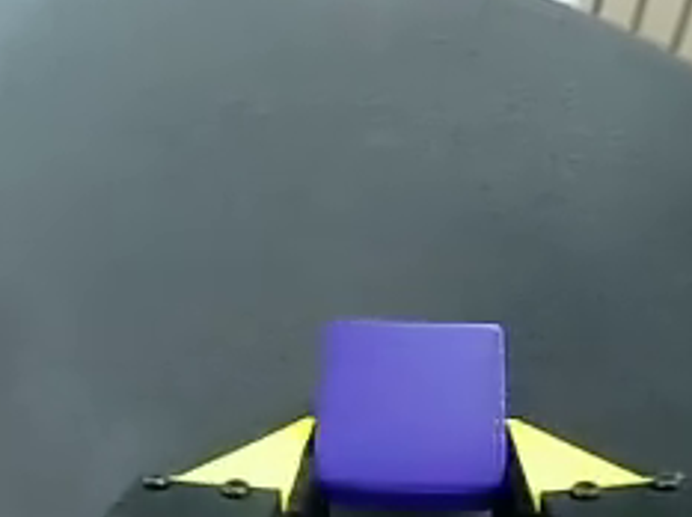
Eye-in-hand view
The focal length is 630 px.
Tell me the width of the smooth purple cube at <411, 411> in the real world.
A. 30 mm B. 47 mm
A. 30 mm
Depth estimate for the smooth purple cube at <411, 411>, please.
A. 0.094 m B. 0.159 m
A. 0.094 m
